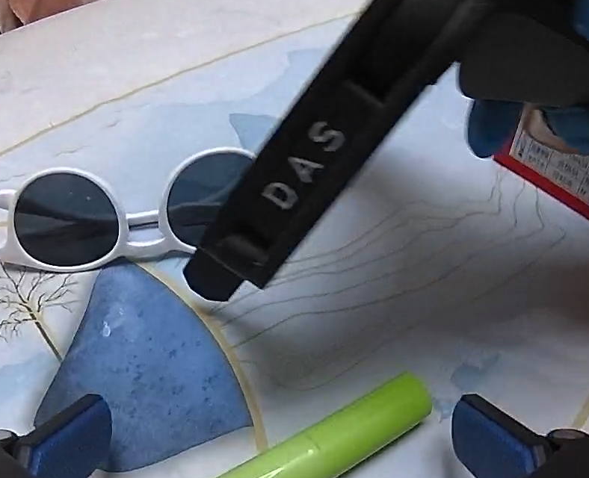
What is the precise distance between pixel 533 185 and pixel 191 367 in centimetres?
19.6

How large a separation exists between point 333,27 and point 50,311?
31.1cm

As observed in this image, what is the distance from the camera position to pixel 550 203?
10.35 inches

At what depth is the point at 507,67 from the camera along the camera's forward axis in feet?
0.45

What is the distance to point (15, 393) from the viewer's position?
0.17 m

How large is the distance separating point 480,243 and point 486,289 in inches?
1.08

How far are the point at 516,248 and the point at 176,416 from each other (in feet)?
0.53

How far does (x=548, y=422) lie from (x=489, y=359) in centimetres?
3.2

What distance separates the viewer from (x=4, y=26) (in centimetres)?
83.4

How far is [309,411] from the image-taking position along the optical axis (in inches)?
6.88

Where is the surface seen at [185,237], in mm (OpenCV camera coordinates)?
(-42, -1, 216)

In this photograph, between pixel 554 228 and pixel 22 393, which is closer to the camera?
pixel 22 393

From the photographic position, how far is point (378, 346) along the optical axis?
0.20 metres

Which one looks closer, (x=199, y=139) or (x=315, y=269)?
(x=315, y=269)

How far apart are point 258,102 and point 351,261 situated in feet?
0.43

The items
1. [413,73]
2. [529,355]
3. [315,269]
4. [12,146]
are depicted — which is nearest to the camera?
[413,73]

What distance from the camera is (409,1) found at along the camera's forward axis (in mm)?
105

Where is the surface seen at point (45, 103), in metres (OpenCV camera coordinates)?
(-0.152, -0.085, 0.312)

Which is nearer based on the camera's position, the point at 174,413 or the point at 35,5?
the point at 174,413

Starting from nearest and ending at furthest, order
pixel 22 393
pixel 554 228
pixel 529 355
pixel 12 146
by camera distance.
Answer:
pixel 22 393 → pixel 529 355 → pixel 554 228 → pixel 12 146

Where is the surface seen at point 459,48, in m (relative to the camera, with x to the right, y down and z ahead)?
(0.035, -0.040, 0.110)

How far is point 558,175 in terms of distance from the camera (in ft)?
0.85

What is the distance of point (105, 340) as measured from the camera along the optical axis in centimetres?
19.0
